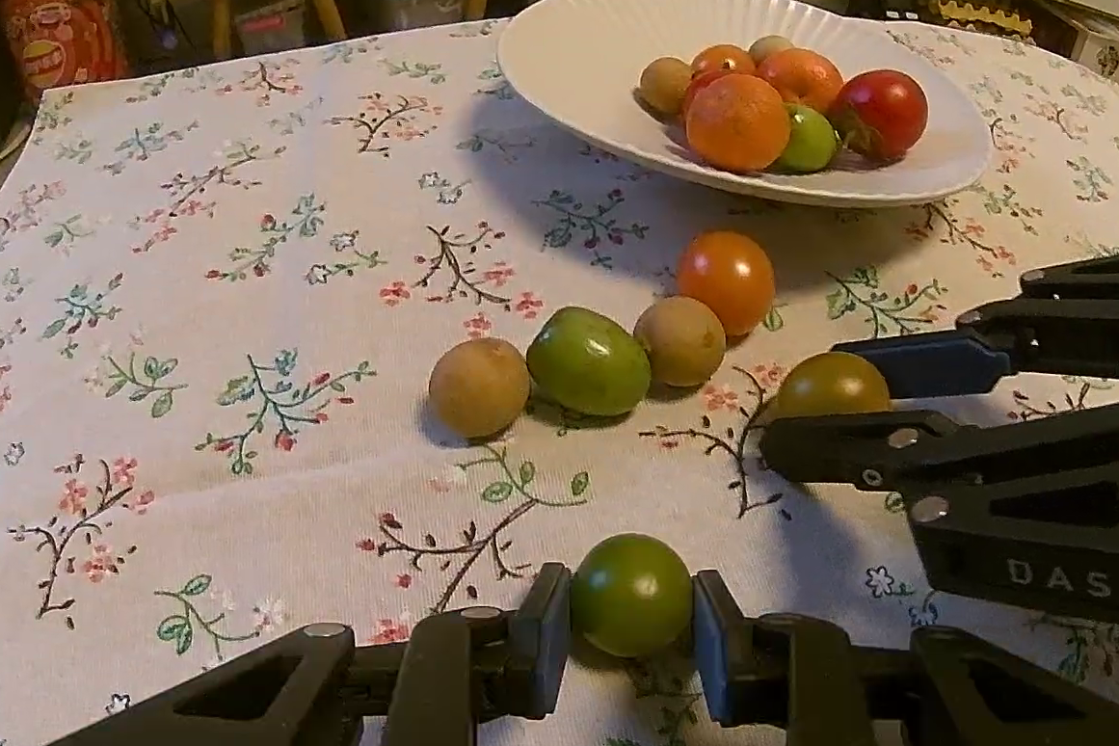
With respect to the green fruit seen at (589, 366), what is the relative position of the orange fruit seen at (738, 119) along the camera's left/right, up/down and forward/back axes?
1.9 inches to the right, then 3.5 inches up, then 1.6 inches forward
Consider the green fruit seen at (589, 366). Is the flowered cloth seen at (160, 444) to its right or its left in the image?
left
Estimate the width of the green fruit seen at (589, 366): is it below 3 inches?
yes
For the flowered cloth seen at (160, 444) to end up at the white ribbed plate seen at (578, 49), does it shift right or left?
right
Along the camera's depth axis, is the green fruit seen at (589, 366) farther or closer than the white ribbed plate seen at (578, 49)?
closer
If the flowered cloth seen at (160, 444) were pushed to the white ribbed plate seen at (578, 49), would it move closer to the viewer or farther from the viewer?
farther
For reaching the flowered cloth seen at (160, 444), does the white ribbed plate seen at (578, 49) go up or down in the picture?
down
